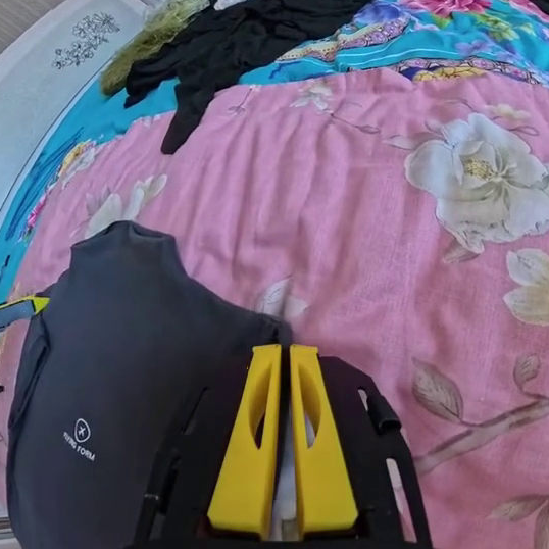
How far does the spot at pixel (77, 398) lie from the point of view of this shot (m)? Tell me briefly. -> The depth of the spot at pixel (77, 398) is 0.248 m.
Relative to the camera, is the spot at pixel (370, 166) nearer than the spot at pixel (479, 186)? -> no
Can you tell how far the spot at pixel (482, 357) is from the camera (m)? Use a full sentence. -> The distance between the camera and the spot at pixel (482, 357) comes out to 0.123 m.
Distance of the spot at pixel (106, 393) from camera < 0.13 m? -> no
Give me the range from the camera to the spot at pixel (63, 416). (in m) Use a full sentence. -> In this image, the depth of the spot at pixel (63, 416) is roughly 0.248 m.
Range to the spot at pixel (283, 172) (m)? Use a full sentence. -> The camera sees the spot at pixel (283, 172) at a depth of 0.231 m.
